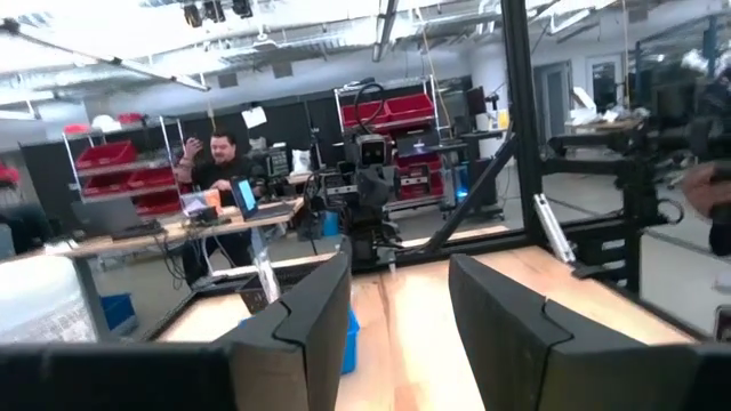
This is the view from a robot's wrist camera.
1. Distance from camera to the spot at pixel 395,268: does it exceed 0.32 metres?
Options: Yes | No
Yes
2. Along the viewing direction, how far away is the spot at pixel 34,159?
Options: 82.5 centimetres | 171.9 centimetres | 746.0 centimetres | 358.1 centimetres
358.1 centimetres
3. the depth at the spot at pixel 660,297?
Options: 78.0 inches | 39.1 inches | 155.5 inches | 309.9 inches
78.0 inches
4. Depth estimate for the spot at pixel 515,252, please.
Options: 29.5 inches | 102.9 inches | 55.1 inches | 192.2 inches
29.5 inches
